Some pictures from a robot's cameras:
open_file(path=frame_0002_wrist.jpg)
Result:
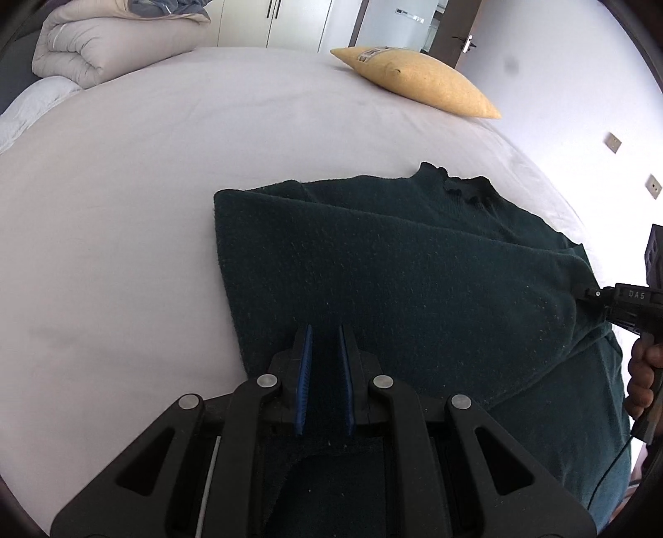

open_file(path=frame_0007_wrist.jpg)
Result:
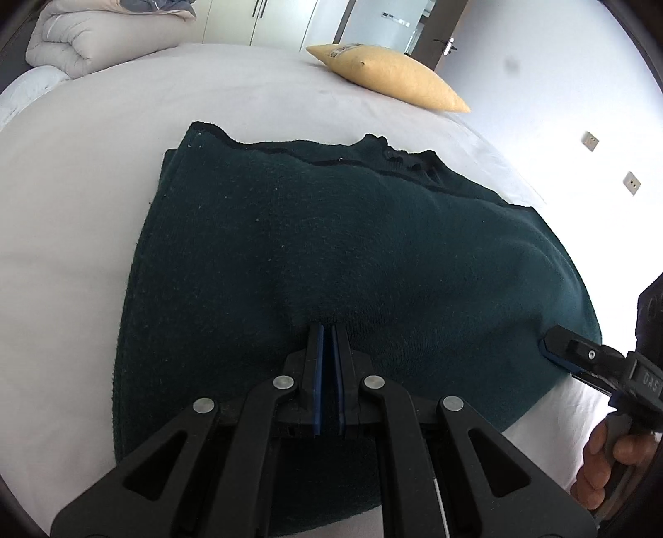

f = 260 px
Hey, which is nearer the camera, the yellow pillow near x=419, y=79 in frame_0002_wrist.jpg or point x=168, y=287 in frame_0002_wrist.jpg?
point x=168, y=287 in frame_0002_wrist.jpg

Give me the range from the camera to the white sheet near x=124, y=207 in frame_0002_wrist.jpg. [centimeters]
16.1 cm

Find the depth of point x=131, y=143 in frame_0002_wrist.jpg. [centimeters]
21.5 cm

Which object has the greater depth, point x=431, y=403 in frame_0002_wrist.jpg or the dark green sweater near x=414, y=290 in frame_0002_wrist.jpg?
the dark green sweater near x=414, y=290 in frame_0002_wrist.jpg

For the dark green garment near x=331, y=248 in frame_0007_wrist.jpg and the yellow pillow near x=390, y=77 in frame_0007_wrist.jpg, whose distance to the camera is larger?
the yellow pillow

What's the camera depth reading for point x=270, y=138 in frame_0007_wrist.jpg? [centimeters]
25.8 cm

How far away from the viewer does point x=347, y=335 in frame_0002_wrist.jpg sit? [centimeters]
10.6 cm

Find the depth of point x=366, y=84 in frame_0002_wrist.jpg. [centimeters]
55.8 cm

